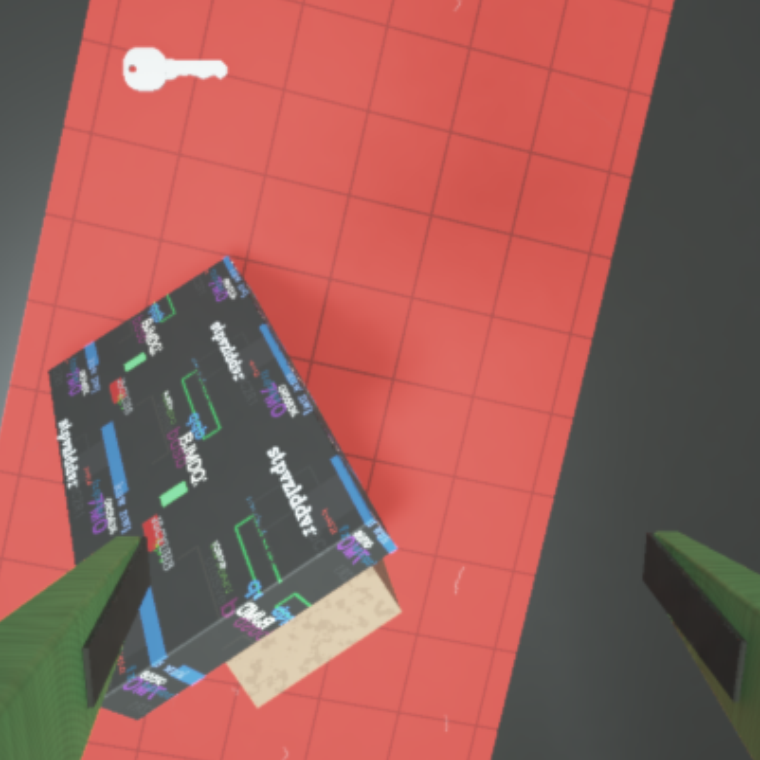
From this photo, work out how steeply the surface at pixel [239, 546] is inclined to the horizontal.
51°
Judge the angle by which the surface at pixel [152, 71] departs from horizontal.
0°
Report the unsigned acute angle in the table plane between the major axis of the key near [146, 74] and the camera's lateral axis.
0°
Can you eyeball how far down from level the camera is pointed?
79°
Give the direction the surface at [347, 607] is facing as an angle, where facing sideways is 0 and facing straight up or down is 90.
90°
